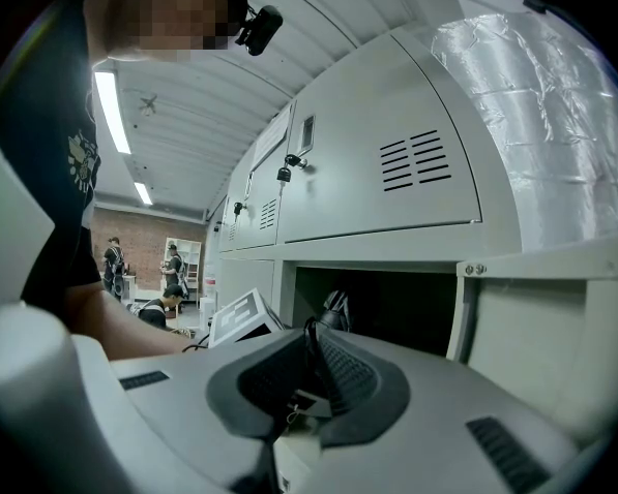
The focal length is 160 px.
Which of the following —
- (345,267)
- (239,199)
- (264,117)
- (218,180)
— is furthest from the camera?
(218,180)

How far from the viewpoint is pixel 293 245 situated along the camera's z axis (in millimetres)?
254

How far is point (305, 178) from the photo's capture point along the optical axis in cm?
25.5

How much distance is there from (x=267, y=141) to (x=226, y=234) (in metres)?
0.411

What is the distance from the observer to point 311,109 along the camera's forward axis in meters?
0.282

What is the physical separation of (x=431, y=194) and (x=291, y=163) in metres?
0.216

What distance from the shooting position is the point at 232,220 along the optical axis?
585 millimetres

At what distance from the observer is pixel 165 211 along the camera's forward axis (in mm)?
3145

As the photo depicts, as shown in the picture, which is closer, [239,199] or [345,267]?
[345,267]

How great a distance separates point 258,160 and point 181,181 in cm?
326.0

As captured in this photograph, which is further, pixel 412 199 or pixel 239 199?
pixel 239 199

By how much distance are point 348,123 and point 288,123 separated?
23.5 centimetres

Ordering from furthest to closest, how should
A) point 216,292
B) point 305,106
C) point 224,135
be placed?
point 224,135, point 216,292, point 305,106

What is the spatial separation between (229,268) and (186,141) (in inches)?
89.97

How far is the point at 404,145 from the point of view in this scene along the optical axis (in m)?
0.136

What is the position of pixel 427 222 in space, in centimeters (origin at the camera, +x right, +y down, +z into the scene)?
(10.3, -2.2, 11.7)

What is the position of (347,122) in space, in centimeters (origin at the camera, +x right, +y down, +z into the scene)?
(5.9, -19.1, 20.0)

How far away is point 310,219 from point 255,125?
6.559ft

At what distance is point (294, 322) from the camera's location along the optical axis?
0.898 ft

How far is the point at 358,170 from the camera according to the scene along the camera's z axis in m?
0.178

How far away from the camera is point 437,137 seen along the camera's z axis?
110 millimetres

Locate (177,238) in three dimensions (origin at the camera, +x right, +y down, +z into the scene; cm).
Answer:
(-359.7, -26.0, 354.2)

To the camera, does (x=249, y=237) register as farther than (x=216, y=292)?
No
